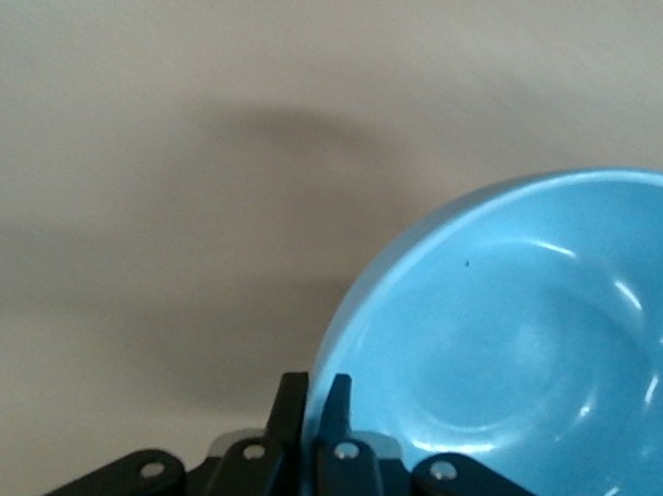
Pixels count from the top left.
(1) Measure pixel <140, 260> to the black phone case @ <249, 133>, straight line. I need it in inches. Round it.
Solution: Not visible.
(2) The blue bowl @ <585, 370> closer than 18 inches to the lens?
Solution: Yes.
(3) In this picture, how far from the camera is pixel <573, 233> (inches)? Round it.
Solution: About 7 inches.
